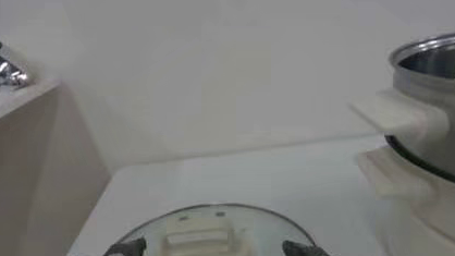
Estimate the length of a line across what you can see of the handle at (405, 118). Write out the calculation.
Real size: about 7.1 cm
Edges: (363, 100), (444, 135)
Size in the image = sqrt((444 - 363)^2 + (135 - 100)^2) = 88 px
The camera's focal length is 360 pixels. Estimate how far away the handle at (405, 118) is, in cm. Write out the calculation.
Depth = focal length * real size / size in the image = 360 * 7.1 / 88 = 29.0 cm
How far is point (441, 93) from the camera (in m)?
0.252
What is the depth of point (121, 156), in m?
0.751
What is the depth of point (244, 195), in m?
0.571
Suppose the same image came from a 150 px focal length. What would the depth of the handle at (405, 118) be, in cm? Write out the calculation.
Depth = focal length * real size / size in the image = 150 * 7.1 / 88 = 12.1 cm
